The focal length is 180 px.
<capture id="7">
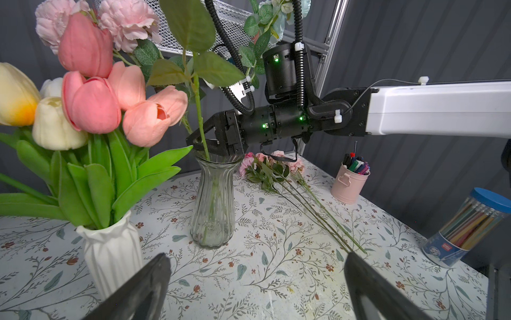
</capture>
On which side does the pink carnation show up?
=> left
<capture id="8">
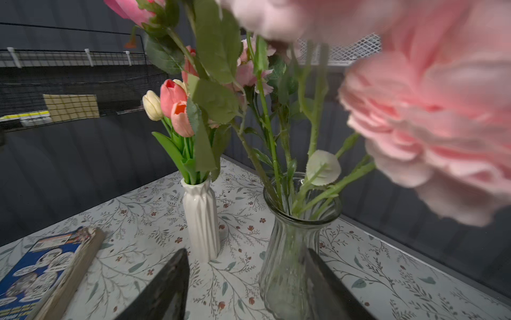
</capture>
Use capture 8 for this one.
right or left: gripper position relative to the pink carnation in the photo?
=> left
